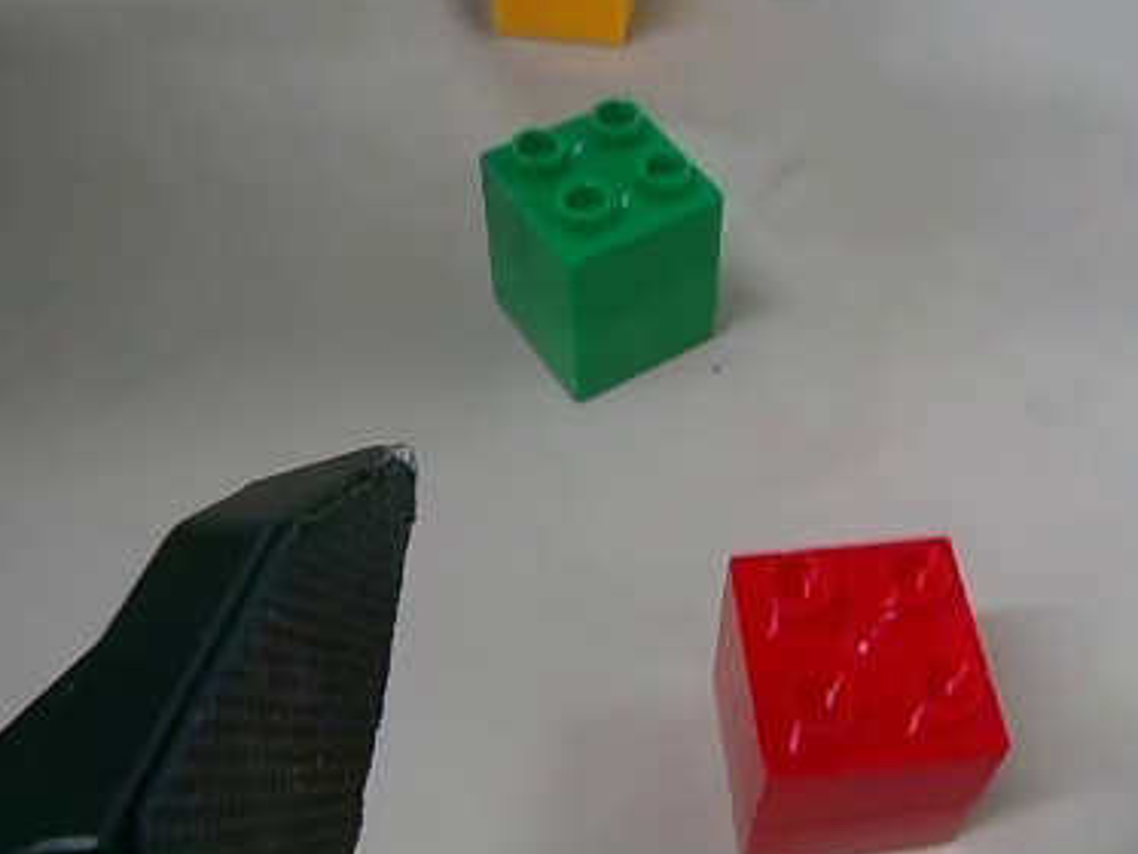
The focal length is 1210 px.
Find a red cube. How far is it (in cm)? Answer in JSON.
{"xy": [861, 693], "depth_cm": 13.7}
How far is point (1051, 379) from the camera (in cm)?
22.0
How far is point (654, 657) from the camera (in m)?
0.179
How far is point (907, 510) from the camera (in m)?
0.199
